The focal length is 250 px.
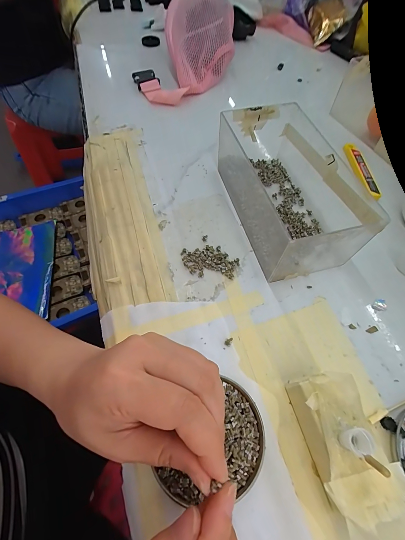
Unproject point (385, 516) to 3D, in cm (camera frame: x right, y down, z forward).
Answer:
(10.3, 13.8, 14.1)

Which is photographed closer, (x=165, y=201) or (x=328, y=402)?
(x=328, y=402)

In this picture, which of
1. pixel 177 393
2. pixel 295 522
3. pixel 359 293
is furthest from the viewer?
pixel 359 293

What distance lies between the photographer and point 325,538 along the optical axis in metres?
0.159

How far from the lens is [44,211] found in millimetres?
633

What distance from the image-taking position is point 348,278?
253 millimetres

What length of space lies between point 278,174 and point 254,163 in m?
0.034

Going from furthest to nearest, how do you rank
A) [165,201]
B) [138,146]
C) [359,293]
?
[138,146] → [165,201] → [359,293]

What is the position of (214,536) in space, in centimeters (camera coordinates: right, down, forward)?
(0.5, 12.0, 11.3)

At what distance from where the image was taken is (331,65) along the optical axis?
0.541 m

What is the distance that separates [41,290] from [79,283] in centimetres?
8.6

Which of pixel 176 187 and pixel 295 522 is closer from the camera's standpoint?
pixel 295 522

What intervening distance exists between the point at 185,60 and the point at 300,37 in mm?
329

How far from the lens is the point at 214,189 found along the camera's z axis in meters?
0.313

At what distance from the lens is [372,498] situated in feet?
0.473

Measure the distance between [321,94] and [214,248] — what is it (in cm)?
53.9

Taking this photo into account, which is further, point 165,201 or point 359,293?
point 165,201

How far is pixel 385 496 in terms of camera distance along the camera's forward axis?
145 mm

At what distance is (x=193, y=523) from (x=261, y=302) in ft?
0.530

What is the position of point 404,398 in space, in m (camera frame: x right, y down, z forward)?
(0.161, 0.102, 0.201)

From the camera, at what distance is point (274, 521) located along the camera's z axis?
0.162 m

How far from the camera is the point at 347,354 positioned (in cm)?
21.9

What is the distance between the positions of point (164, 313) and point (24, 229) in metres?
0.561
